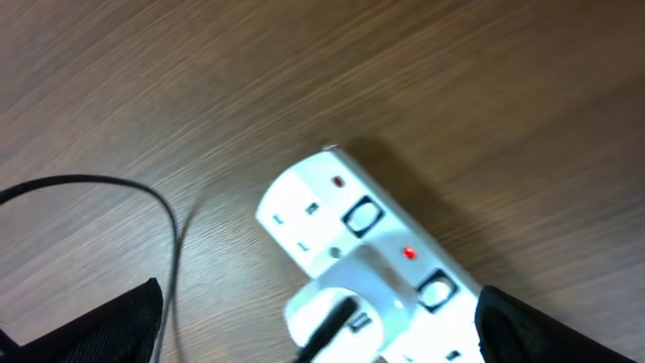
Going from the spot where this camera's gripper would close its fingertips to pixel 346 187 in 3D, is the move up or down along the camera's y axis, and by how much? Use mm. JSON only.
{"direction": "up", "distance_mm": 31}

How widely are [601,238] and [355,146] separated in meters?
0.147

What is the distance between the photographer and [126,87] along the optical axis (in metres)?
0.260

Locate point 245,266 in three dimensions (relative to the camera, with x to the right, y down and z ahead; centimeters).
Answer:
(-5.4, 6.3, 23.7)

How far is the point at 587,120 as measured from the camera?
0.178 meters

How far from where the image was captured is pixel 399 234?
0.605ft

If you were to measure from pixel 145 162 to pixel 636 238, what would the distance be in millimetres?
322

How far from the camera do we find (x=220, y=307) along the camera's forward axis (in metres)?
0.244

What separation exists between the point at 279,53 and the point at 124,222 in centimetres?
18.3

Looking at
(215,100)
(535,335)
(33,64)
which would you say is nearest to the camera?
(535,335)

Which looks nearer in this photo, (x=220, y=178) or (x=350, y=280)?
(x=350, y=280)

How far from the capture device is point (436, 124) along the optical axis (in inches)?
7.84

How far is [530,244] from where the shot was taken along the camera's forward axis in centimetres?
18.8

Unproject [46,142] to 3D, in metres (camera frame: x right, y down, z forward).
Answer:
(-0.240, -0.033, 0.285)

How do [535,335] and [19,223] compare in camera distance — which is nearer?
[535,335]

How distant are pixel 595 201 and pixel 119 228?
330mm

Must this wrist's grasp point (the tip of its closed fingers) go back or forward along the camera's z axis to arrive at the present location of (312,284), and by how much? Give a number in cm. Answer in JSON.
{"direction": "forward", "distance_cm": 7.4}

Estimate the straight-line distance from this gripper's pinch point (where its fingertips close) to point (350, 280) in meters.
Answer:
0.069

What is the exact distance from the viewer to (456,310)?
0.178 m

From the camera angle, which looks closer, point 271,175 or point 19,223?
point 271,175

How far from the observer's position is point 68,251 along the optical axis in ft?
0.926

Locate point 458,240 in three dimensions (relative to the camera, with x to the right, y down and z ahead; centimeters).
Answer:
(8.4, 3.7, 19.8)

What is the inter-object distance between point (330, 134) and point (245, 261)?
0.110m

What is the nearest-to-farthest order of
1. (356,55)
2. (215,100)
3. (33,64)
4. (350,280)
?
(350,280)
(356,55)
(215,100)
(33,64)

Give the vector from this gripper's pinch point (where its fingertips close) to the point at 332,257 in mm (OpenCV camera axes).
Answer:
(8, 11, 100)

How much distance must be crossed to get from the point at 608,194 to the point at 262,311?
0.224m

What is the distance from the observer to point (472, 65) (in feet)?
0.632
